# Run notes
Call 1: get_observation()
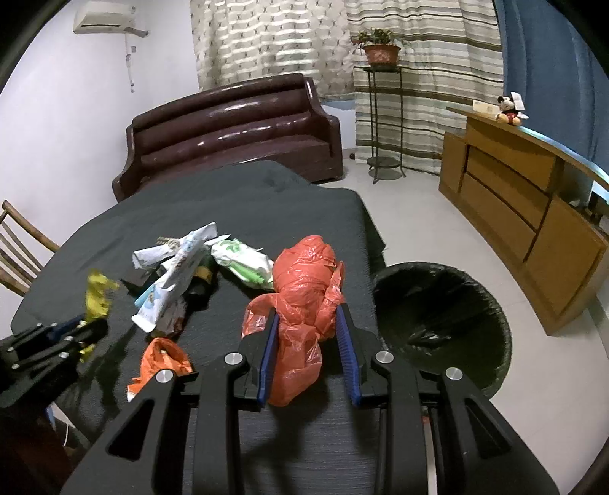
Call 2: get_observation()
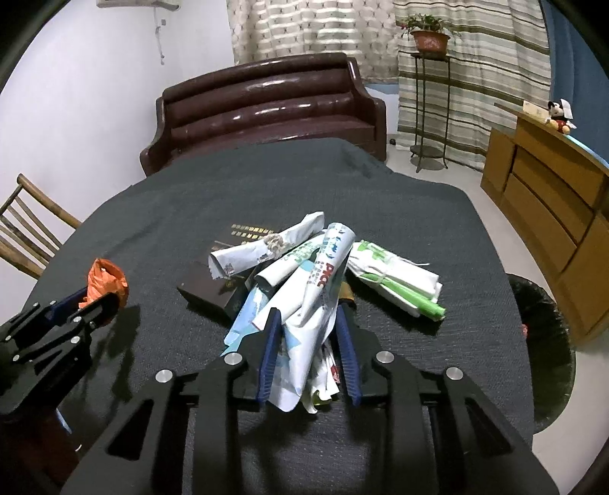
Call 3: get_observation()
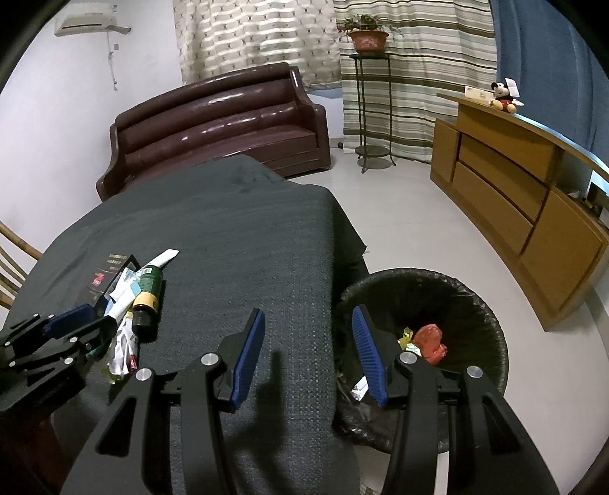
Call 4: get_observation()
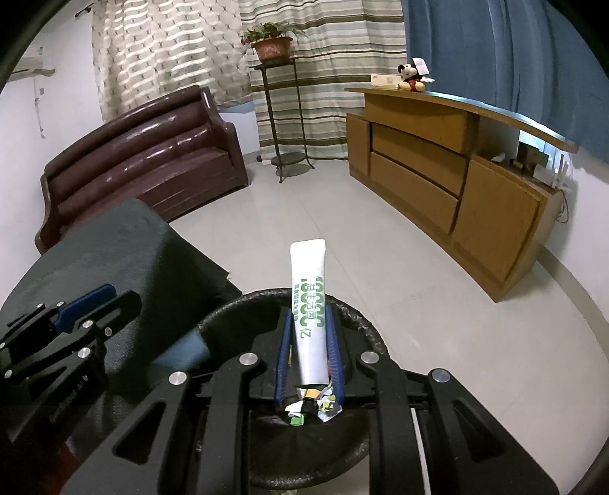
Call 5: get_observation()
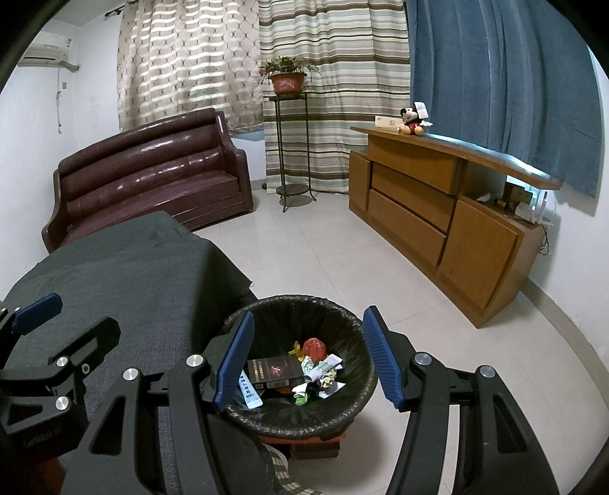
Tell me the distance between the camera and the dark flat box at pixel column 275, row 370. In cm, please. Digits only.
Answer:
33
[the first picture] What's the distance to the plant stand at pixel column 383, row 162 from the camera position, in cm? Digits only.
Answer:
173
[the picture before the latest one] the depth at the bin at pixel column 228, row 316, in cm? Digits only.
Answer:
28
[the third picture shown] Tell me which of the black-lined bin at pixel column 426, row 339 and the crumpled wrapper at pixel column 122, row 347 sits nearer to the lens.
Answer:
crumpled wrapper
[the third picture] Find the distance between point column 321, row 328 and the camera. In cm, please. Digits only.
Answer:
14
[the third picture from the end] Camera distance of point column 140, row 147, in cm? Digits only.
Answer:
152
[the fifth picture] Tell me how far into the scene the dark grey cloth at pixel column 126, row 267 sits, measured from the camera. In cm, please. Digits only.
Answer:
31
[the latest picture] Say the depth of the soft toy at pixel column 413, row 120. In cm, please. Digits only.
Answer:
105
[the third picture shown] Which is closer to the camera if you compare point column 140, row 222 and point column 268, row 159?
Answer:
point column 140, row 222
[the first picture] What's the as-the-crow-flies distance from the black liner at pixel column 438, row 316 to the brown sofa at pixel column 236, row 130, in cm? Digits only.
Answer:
206
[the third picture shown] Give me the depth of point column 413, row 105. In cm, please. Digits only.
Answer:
143
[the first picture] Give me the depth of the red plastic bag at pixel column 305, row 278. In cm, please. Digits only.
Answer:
11
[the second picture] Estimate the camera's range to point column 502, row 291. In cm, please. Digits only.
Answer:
14
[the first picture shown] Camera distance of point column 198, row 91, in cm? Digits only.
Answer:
175
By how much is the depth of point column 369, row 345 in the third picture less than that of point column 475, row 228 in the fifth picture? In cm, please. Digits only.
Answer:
62
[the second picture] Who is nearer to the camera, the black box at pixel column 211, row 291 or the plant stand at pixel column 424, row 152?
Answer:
black box
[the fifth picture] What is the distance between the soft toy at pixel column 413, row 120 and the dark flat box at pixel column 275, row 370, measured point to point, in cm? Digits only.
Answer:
134
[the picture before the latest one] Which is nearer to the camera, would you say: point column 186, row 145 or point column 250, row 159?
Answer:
point column 186, row 145
